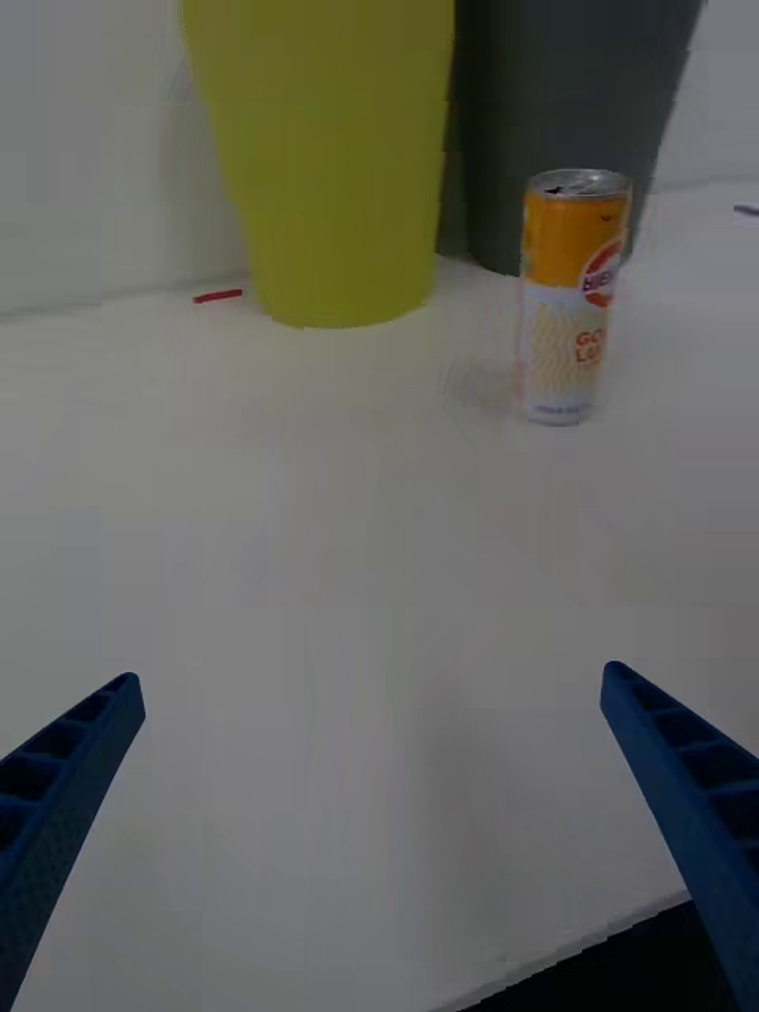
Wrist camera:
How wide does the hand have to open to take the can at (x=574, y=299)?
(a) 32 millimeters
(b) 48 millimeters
(b)
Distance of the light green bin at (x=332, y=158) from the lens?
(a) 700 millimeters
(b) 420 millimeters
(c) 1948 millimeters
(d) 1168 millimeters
(b)
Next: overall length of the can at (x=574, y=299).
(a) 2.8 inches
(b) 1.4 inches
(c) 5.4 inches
(c)
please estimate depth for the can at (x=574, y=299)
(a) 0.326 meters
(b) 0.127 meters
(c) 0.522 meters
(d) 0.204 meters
(a)
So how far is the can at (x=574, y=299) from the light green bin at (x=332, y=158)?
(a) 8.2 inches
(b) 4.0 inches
(a)
